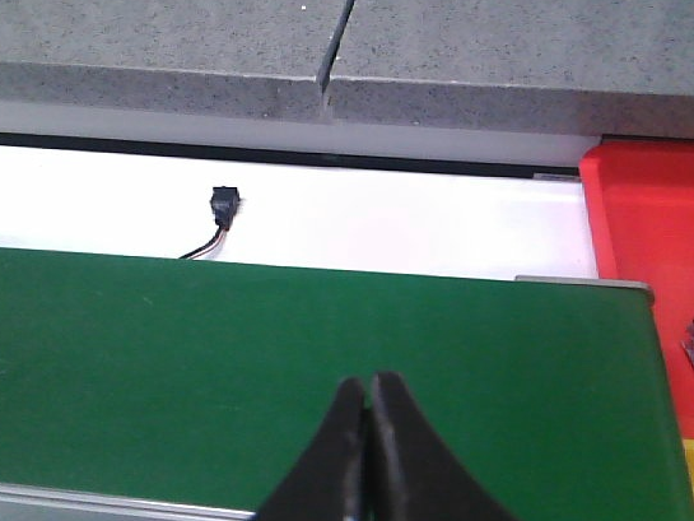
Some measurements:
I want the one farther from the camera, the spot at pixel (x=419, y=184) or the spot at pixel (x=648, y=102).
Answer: spot at pixel (x=419, y=184)
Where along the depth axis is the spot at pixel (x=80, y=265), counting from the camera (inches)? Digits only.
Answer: 15.7
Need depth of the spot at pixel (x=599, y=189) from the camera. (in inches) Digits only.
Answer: 18.6
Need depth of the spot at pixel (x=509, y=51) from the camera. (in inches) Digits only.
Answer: 19.3
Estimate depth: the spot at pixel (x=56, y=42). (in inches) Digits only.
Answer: 21.0
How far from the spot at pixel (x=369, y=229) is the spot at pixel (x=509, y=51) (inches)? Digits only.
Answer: 7.0
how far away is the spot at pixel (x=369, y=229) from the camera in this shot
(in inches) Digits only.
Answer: 19.8
